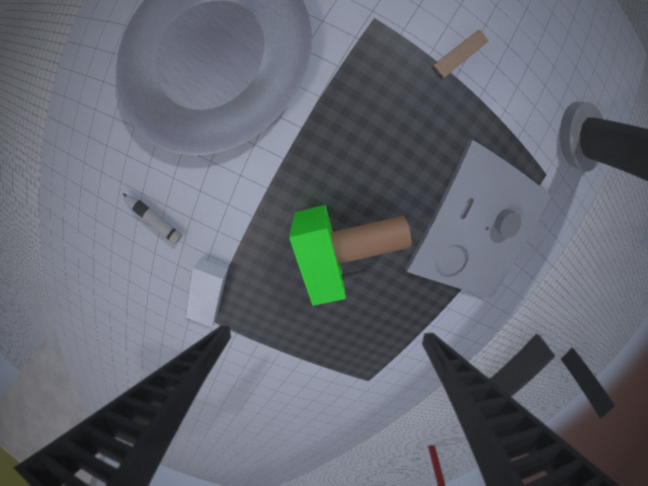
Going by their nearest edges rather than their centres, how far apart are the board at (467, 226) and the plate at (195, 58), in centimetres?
16.9cm.
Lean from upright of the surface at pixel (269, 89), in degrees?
74°.
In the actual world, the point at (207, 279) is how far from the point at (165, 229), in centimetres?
7.2cm.
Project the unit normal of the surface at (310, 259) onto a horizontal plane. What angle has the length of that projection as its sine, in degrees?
0°.
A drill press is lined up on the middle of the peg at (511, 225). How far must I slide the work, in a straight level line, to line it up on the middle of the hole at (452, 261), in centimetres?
8.0cm.
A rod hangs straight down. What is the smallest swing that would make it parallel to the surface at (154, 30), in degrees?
69°.
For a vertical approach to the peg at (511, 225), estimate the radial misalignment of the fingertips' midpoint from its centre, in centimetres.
21.1cm.
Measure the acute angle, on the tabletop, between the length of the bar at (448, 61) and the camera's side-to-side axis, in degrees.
44°.
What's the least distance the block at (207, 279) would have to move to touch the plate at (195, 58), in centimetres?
11.9cm.
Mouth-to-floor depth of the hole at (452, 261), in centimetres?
0.4cm.
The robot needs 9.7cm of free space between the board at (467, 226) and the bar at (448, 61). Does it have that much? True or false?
False.
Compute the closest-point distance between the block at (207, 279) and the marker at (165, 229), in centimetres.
3.2cm.
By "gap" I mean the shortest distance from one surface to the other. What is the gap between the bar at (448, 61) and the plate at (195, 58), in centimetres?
11.3cm.
